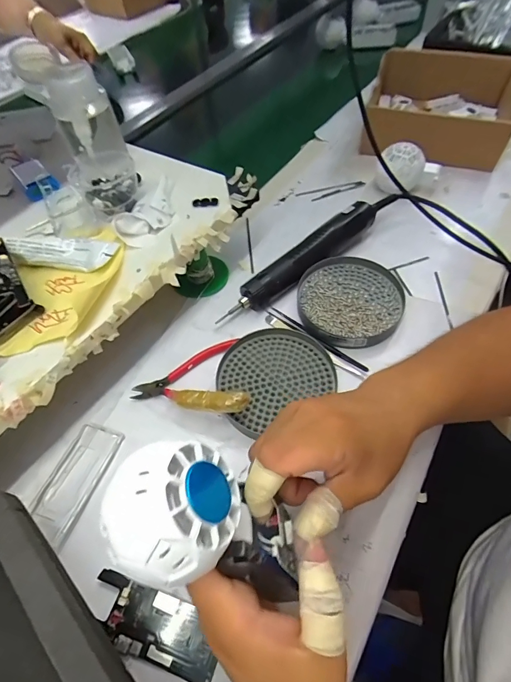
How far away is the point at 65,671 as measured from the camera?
195 millimetres

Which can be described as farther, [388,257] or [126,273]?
[388,257]

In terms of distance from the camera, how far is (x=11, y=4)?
81.5cm

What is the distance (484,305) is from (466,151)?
13.92 inches

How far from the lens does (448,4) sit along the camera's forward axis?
0.897 metres

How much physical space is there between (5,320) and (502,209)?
61.7 centimetres

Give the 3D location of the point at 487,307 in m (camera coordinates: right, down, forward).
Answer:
(0.260, -0.037, 0.427)

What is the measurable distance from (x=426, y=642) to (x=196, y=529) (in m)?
0.461

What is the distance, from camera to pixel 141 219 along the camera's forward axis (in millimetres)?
376

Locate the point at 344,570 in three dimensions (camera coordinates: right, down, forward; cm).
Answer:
(6.7, 17.2, 28.6)

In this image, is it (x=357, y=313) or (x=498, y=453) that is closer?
(x=357, y=313)

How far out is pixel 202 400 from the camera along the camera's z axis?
0.336 m

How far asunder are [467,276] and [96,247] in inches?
16.49

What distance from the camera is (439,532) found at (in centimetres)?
49.0

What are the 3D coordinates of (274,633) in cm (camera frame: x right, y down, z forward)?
(0.9, 14.7, 19.2)

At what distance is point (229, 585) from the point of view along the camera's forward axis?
0.195 m

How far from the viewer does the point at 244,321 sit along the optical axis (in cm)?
42.0

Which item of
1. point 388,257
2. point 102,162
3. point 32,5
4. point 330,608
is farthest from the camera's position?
point 32,5

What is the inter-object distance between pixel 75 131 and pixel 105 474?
0.336m

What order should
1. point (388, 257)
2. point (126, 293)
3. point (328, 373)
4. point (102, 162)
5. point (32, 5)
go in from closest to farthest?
point (126, 293), point (328, 373), point (102, 162), point (388, 257), point (32, 5)

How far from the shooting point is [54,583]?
0.220 m

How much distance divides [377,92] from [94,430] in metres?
0.703

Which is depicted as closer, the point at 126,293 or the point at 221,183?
the point at 126,293
